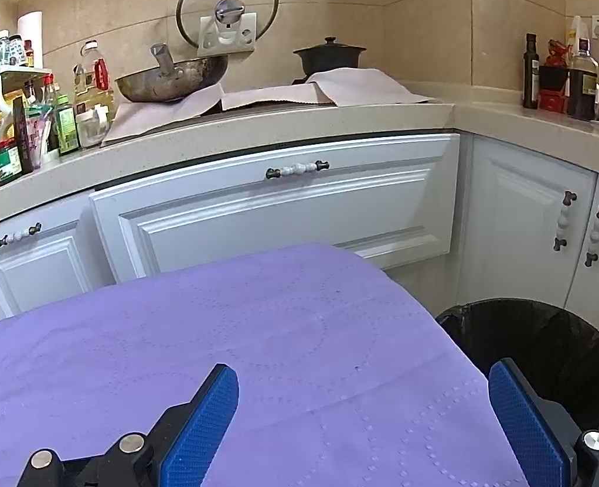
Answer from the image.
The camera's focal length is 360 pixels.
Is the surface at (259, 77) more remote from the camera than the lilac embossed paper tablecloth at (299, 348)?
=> Yes
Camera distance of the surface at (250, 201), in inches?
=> 26.4
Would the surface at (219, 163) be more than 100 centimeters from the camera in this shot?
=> No
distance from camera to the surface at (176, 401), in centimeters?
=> 27.9
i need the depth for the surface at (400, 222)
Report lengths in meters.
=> 0.787
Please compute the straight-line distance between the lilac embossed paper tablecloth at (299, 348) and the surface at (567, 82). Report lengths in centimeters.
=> 102.3
